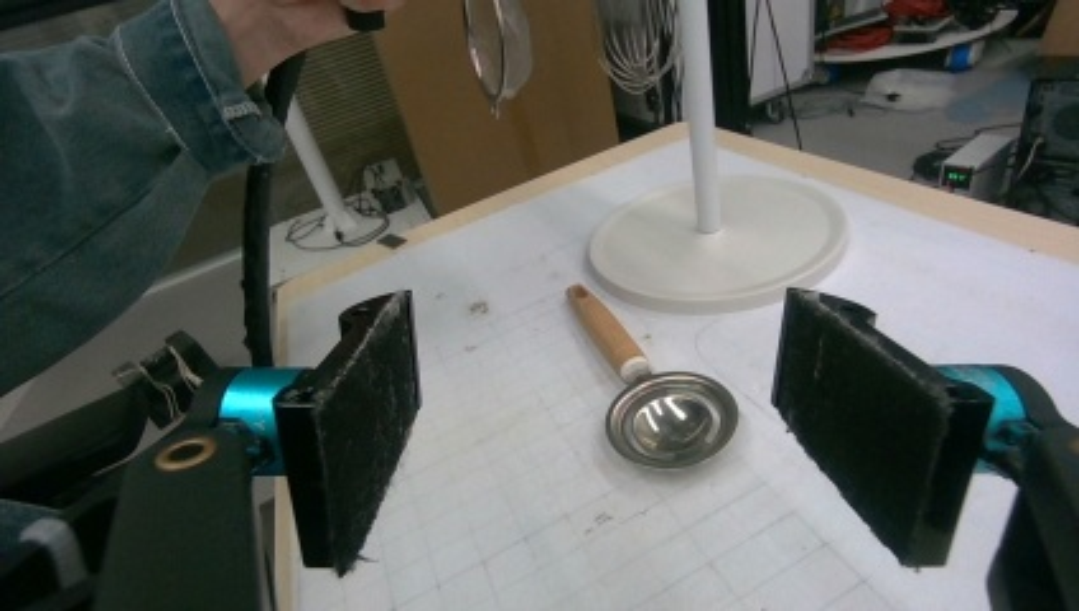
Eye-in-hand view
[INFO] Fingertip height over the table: 18.0 cm
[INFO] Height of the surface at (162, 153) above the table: 19.7 cm
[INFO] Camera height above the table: 24.8 cm
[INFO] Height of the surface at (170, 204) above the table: 16.6 cm
